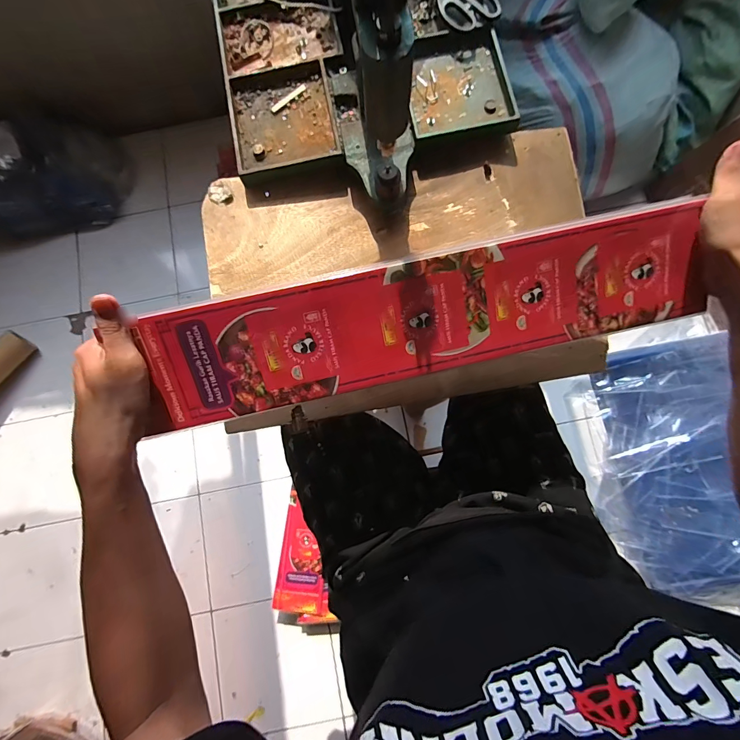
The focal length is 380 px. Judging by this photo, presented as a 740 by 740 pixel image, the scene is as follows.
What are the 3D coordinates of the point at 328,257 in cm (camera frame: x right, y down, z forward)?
(-5.3, -14.2, 47.7)

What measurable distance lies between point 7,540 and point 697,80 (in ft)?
8.455

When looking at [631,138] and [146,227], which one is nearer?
[631,138]

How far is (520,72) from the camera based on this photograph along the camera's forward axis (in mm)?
1022

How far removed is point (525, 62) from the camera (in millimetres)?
1013

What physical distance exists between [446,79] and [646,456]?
1.084 meters

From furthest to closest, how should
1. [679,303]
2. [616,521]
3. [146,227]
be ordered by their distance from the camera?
[146,227], [616,521], [679,303]

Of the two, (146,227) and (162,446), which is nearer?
(162,446)

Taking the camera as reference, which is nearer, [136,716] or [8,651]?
[136,716]

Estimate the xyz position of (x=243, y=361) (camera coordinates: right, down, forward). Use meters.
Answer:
(-0.116, -0.008, 0.346)

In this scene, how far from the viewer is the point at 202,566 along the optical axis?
3.662 feet

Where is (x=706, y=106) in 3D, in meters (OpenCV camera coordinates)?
(1.021, -0.800, 1.137)

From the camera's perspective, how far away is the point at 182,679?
12.81 inches

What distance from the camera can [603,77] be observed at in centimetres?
97.8

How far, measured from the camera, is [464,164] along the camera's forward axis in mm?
490

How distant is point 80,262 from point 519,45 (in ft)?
5.040

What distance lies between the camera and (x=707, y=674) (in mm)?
222

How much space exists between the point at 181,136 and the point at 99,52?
0.918 feet

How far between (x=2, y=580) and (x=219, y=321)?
1.522 m

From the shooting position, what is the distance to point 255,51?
1.703 feet

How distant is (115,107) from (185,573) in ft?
4.914

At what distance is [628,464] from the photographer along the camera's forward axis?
106.2cm

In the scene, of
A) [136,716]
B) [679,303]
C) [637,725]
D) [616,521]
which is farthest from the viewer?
[616,521]
